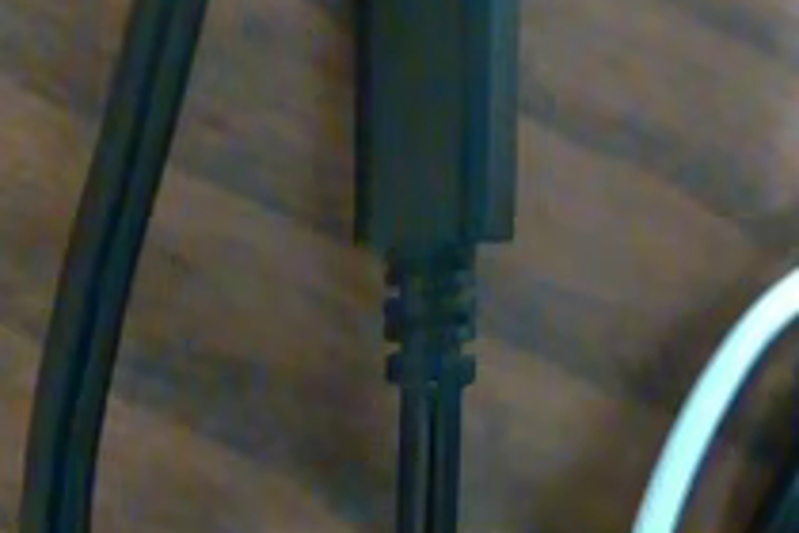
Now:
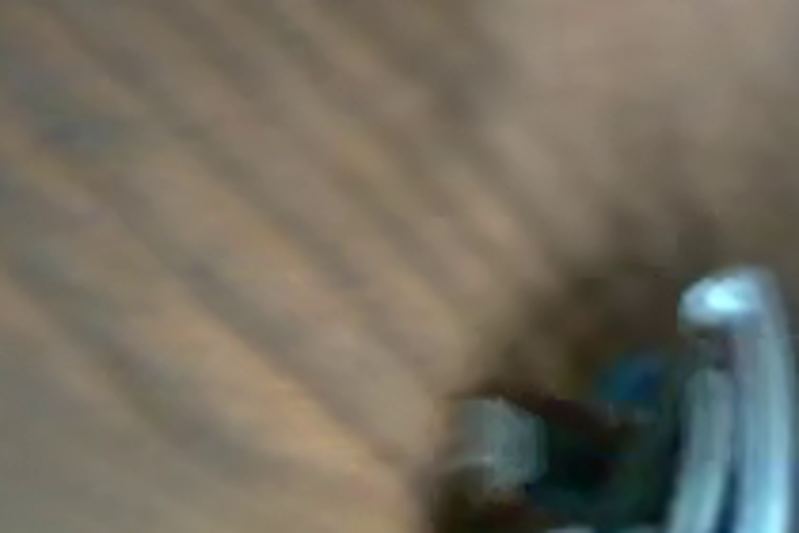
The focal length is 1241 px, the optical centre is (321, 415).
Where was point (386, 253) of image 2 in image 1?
out of view
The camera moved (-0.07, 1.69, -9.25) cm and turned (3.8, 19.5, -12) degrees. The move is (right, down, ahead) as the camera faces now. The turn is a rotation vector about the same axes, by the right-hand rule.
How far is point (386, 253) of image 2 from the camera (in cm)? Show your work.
Match in image 1: out of view, so can't triangulate
Depth ≈ 20.5 cm
